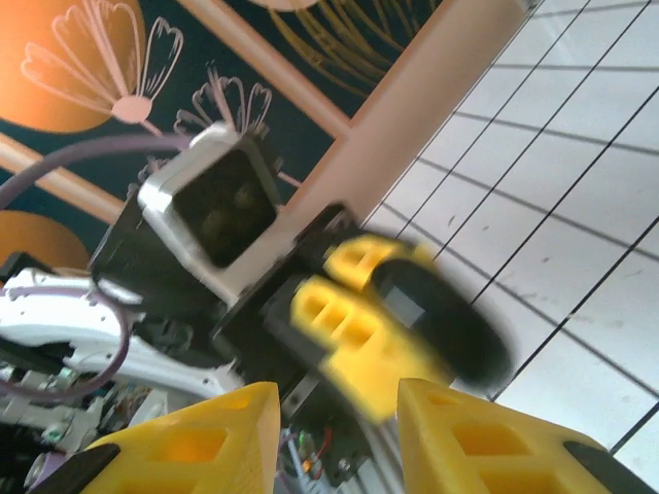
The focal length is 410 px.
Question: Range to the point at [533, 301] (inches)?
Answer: Roughly 16.9 inches from the viewpoint.

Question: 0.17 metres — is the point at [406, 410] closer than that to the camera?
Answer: yes

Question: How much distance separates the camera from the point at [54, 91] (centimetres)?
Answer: Approximately 57.9 centimetres.

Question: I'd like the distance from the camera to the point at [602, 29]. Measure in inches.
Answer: About 21.6 inches.

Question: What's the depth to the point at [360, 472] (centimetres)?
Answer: The camera is 48.0 centimetres from the point at [360, 472].

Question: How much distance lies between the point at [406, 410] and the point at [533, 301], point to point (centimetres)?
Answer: They're about 40.2 centimetres apart.

